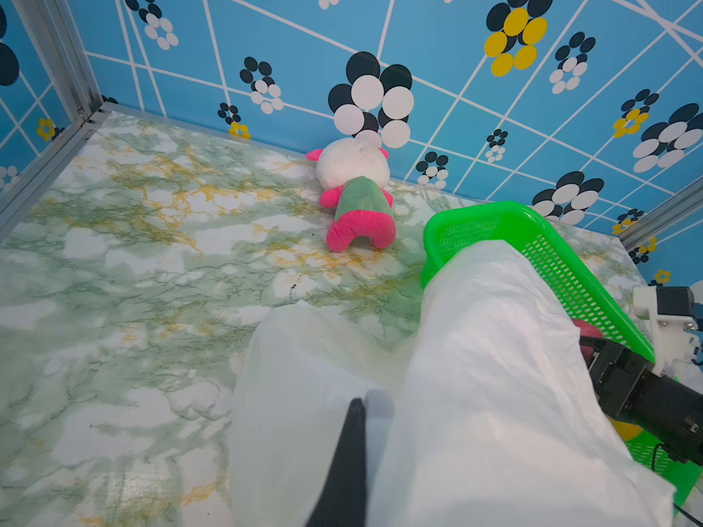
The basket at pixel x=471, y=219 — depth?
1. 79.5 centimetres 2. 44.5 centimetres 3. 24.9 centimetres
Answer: 2.
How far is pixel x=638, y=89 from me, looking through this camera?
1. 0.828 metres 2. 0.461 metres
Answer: 2.
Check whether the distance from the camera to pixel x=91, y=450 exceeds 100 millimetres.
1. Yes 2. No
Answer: 1.
